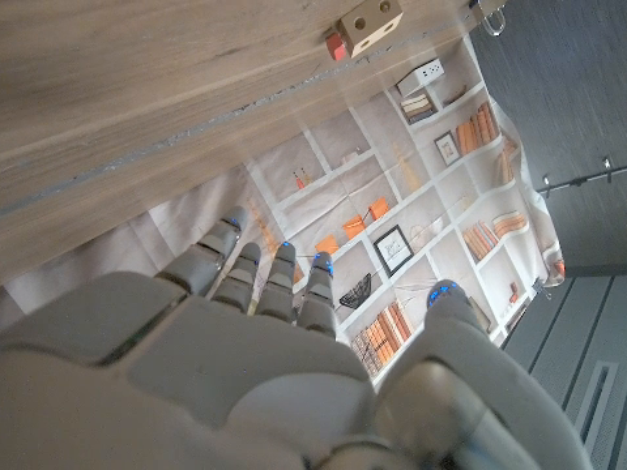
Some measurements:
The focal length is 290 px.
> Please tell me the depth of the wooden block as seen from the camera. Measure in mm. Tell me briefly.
309 millimetres.
